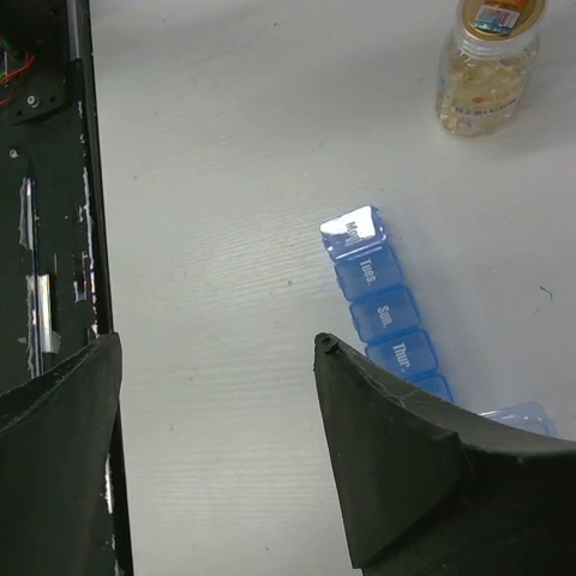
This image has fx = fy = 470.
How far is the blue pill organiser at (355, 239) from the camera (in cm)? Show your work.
Actual size ≈ 3.9 cm
Opposite edges: (354, 325), (414, 301)
Size in pixels = √((414 - 354)² + (325 - 301)²) = 65 px
Distance from the camera = focal length × actual size / size in pixels = 470 × 3.9 / 65 = 28.2 cm
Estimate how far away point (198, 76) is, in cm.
39.8
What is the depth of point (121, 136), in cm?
41.7
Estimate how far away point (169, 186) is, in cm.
39.0
